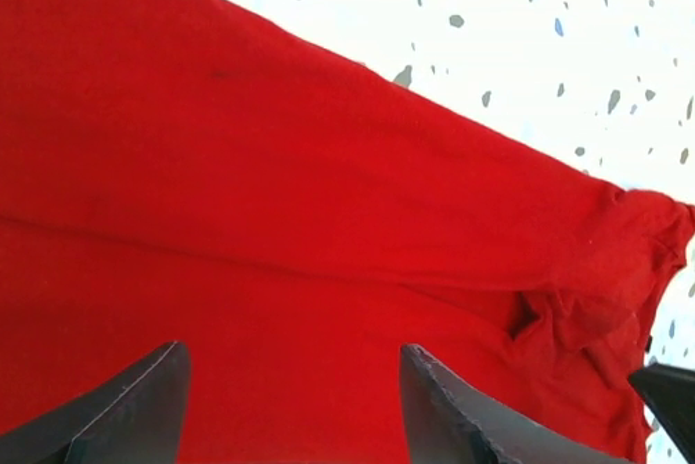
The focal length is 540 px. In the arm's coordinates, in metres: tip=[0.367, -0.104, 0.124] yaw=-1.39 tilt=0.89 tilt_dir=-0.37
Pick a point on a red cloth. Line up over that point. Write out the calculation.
Red cloth: pixel (121, 168)
Going straight down, the gripper lands at: (165, 292)
Offset right in the image: about -0.018 m
Offset up in the image: about 0.054 m
Image right, in the arm's axes = (cos(yaw), sin(yaw)) = (cos(-1.39), sin(-1.39)) = (0.180, -0.984)
Image up, in the arm's axes = (-sin(yaw), cos(yaw)) = (0.984, 0.180)
Move = offset right * image right + offset up * image up = -0.018 * (0.180, -0.984) + 0.054 * (0.984, 0.180) = (0.050, 0.027) m
Target = tip + move = (0.367, -0.104) + (0.050, 0.027) = (0.417, -0.077) m
Length of the move = sqrt(0.050^2 + 0.027^2) = 0.057 m
Lined up already (within 0.02 m)? 0.057 >= 0.02, so no
